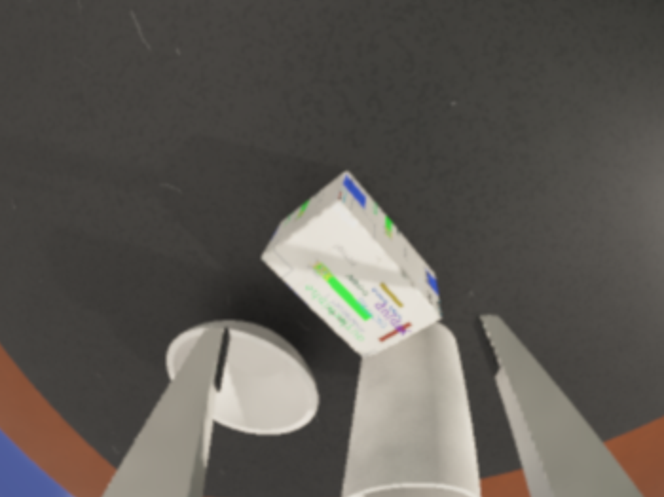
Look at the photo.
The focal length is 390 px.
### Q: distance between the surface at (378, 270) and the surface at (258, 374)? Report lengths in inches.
4.8

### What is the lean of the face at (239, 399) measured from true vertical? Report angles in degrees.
38

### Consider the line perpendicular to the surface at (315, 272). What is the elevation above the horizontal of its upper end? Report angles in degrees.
90

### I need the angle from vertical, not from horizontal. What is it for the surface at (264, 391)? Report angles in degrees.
43

